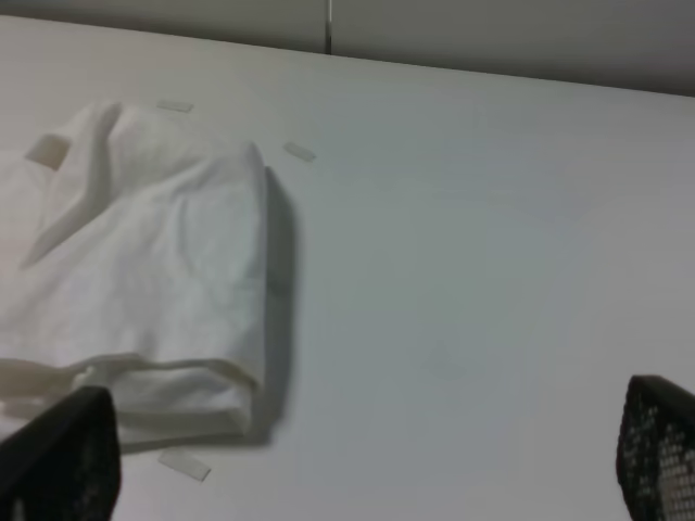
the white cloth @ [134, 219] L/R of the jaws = left
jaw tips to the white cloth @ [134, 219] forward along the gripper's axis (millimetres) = 286
